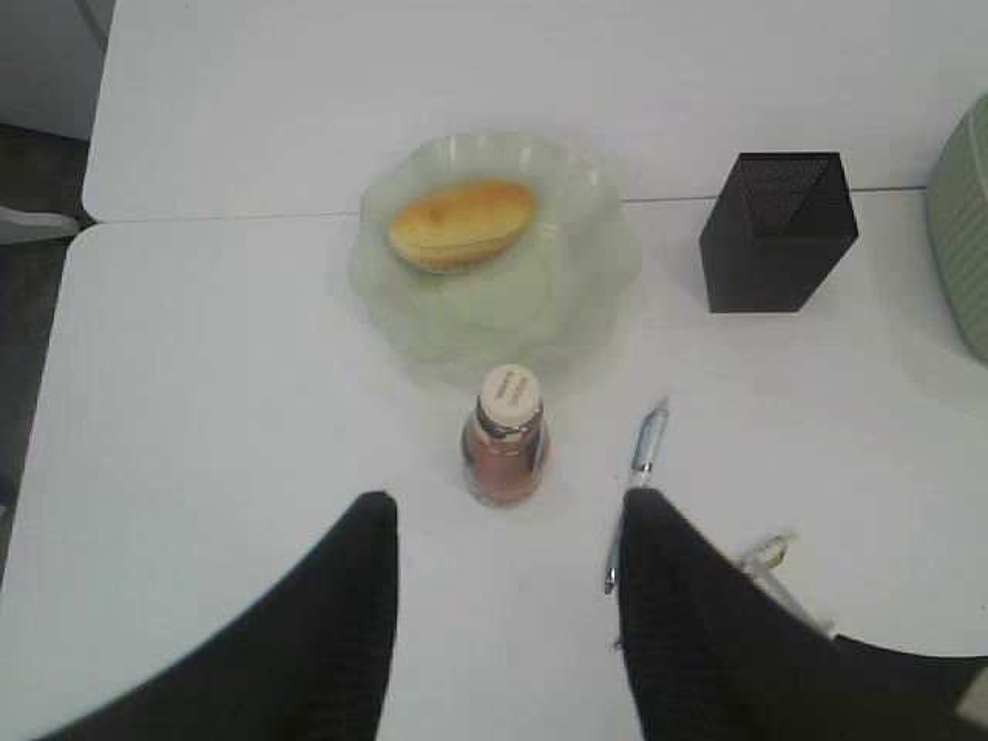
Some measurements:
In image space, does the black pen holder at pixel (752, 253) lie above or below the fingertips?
above

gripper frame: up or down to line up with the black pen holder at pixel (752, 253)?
down

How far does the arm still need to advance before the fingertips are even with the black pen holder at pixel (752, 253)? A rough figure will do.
41 centimeters

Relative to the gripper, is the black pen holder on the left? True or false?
false

